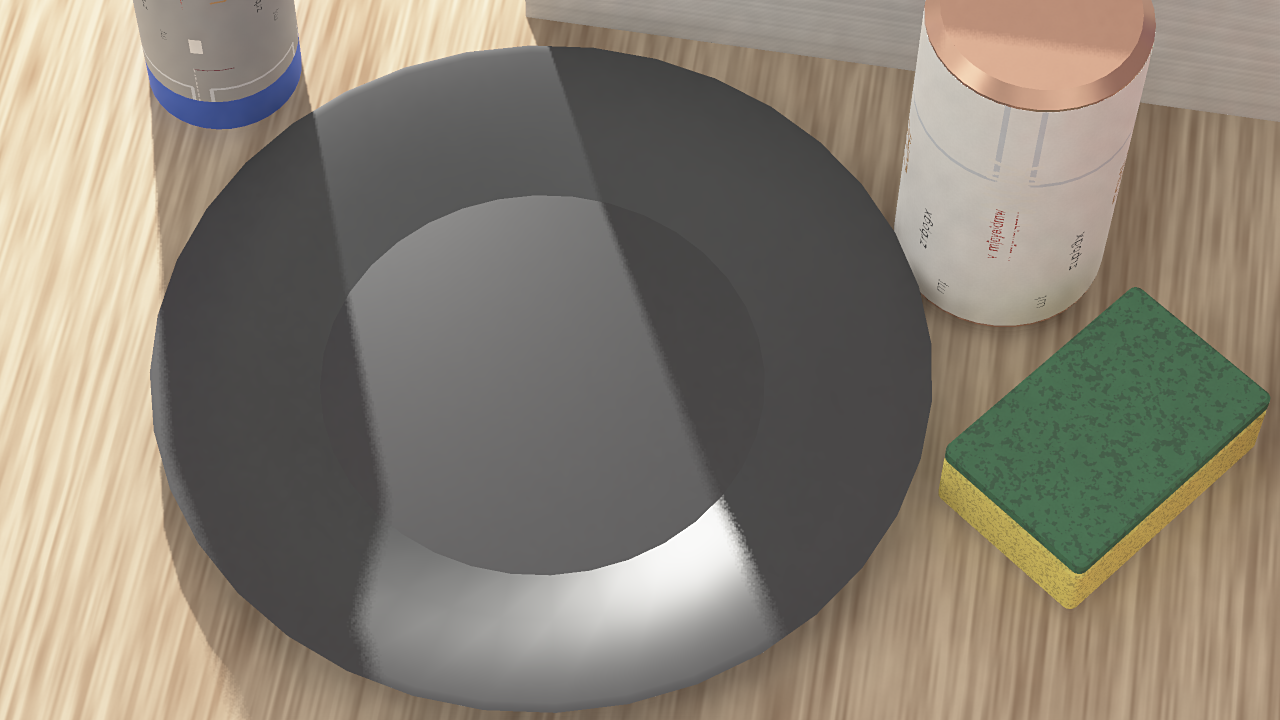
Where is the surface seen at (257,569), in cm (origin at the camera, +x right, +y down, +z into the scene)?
(-11.2, 6.1, 93.1)

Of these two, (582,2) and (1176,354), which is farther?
(582,2)

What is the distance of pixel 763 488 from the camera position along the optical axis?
95.5 cm

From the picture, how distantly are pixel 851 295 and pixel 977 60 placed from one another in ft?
0.372

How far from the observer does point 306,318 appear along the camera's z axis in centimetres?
98.6

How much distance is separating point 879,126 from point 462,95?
13.5cm

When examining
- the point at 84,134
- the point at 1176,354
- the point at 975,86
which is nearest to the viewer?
the point at 975,86

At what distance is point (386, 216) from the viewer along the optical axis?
1.006 m

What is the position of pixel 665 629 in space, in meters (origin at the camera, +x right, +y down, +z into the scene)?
(0.007, 0.078, 0.924)

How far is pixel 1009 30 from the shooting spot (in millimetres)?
902

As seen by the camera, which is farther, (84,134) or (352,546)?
(84,134)

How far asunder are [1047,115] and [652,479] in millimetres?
166

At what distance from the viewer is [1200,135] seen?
3.392ft

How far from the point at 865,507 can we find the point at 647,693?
0.089 metres

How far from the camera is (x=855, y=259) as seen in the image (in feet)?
3.251

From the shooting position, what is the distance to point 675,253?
1.003 meters

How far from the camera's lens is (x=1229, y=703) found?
92.7 cm
